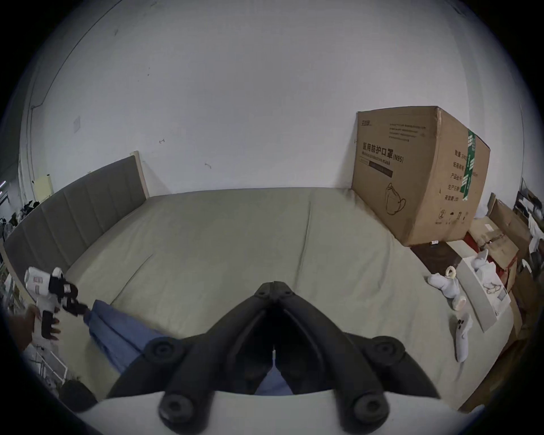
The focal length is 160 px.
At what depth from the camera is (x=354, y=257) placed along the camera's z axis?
435mm

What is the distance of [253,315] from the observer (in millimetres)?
73

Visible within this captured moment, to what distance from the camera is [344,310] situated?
11.51 inches

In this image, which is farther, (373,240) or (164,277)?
(373,240)

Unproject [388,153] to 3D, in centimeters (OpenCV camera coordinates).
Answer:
(50.1, -27.8, 54.1)

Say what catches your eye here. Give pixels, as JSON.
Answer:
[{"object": "cardboard box", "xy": [412, 177]}, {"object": "grey padded headboard", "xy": [74, 211]}]

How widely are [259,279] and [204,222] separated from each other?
385 millimetres

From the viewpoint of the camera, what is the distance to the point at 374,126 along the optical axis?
1.999 feet

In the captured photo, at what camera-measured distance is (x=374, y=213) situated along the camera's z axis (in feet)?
2.18

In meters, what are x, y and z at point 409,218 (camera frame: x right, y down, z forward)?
(0.492, 0.004, 0.438)

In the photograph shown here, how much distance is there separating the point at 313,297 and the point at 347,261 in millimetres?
163

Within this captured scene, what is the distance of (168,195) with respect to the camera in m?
1.00

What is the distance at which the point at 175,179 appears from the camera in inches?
38.83

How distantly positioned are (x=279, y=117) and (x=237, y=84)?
316 millimetres

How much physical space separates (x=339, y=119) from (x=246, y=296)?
3.240 feet

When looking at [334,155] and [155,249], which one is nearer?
[155,249]

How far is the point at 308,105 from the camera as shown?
75.0cm
